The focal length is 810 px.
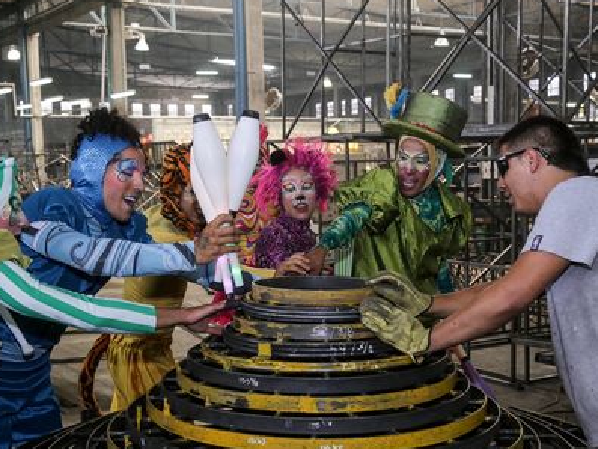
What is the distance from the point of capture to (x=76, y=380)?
648 centimetres

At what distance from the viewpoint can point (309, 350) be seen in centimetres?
206

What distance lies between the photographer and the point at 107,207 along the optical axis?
2811mm

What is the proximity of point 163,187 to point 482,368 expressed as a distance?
369cm

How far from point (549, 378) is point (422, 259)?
10.5 feet

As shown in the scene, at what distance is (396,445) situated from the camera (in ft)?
6.15

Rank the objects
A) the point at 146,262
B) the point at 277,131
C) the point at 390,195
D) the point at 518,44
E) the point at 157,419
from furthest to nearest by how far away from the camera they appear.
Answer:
the point at 277,131, the point at 518,44, the point at 390,195, the point at 146,262, the point at 157,419

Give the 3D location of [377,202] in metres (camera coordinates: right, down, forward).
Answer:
(0.32, -0.09, 3.33)

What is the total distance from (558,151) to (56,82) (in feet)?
106

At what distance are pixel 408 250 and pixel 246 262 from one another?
976 millimetres

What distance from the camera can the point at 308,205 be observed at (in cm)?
398

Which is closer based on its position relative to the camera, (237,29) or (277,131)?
(237,29)

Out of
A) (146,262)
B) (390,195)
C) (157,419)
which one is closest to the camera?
(157,419)

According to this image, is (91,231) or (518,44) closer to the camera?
(91,231)

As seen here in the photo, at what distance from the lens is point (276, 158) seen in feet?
13.2

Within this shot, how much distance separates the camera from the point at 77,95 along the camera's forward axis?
32635 mm

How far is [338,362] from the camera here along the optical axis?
6.66 ft

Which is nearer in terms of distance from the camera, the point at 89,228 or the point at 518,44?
the point at 89,228

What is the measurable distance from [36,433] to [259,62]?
30.6 ft

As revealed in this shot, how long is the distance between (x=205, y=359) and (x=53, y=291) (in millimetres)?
447

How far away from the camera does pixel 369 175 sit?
11.2 feet

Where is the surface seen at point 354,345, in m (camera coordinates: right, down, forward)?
(0.14, 0.31, 2.08)

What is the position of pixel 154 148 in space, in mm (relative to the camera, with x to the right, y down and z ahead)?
(-2686, -1410, 15167)
